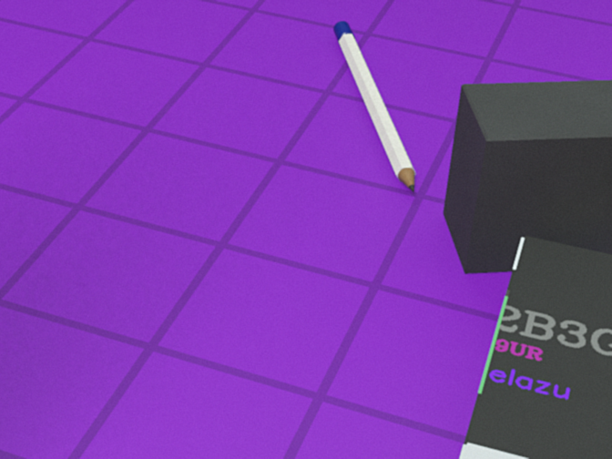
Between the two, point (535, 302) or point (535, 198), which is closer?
point (535, 302)

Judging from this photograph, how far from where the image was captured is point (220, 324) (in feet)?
1.335

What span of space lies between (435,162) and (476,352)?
0.372ft

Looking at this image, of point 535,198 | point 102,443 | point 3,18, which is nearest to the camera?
point 102,443

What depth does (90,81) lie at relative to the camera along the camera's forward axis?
0.531 m

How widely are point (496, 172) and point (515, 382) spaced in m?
0.084

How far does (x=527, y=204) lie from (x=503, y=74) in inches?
5.88

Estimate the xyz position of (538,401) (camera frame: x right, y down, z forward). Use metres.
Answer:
(0.068, 0.050, 0.349)

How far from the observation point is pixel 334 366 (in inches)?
15.48

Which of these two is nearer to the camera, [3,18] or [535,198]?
[535,198]

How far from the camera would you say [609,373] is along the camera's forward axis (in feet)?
1.179

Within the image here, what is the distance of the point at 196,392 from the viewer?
0.381 metres

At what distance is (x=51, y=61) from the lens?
54.3 cm

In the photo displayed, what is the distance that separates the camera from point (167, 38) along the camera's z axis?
1.854 ft

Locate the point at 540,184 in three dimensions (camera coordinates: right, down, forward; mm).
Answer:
(81, -16, 413)

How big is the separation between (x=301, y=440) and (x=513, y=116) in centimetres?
13.4

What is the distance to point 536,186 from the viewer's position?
41.3cm
